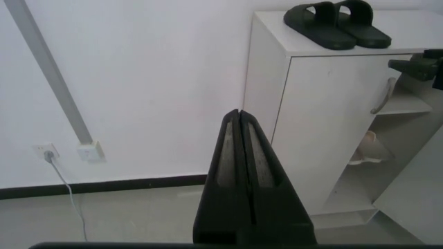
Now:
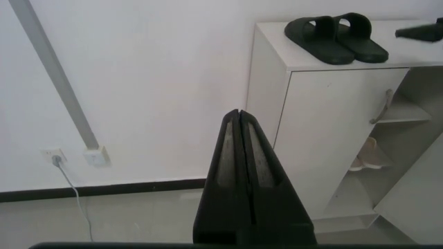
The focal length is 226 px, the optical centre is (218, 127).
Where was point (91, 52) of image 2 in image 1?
[83, 42]
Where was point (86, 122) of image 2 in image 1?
[79, 115]
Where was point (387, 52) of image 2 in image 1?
[389, 38]
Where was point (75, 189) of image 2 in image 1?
[69, 185]
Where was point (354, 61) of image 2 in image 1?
[356, 46]
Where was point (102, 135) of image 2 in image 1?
[95, 130]
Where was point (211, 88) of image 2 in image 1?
[208, 80]
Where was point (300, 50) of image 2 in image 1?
[299, 36]
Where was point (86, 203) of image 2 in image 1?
[79, 200]
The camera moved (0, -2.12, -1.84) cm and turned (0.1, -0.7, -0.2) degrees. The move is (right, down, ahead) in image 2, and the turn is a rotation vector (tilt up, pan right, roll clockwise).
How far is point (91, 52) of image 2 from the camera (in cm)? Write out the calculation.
Match in image 1: (83, 42)
Lens distortion: small
Without the rotation = (83, 42) rotated by (-0.1, 0.7, 0.2) degrees = (87, 43)
Disparity in y = 43 - 52 = -9 px, too small to triangulate
Estimated depth ≈ 65.2 cm
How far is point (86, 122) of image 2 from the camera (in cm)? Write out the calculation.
Match in image 1: (79, 115)
Lens distortion: small
Without the rotation = (79, 115) rotated by (-0.1, 0.7, 0.2) degrees = (83, 115)
Disparity in y = 115 - 122 = -7 px, too small to triangulate
Estimated depth ≈ 78.8 cm
